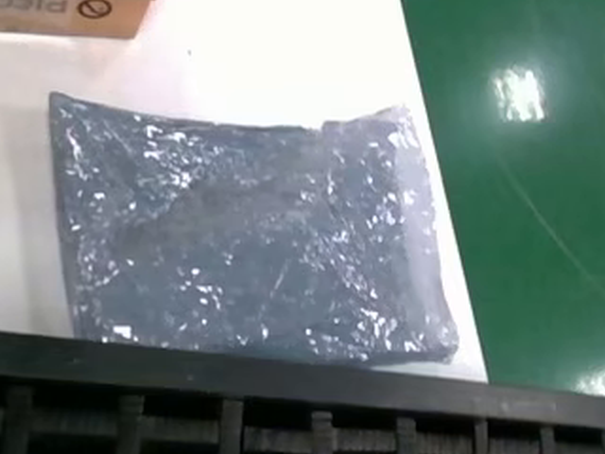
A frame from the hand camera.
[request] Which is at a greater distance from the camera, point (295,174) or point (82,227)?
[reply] point (295,174)
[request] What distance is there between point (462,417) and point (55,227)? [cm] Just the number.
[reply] 23.7
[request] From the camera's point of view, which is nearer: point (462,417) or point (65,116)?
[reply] point (462,417)
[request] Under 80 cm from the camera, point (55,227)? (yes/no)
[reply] Yes
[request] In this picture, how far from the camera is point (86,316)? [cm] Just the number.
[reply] 38.2
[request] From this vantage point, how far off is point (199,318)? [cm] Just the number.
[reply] 39.7
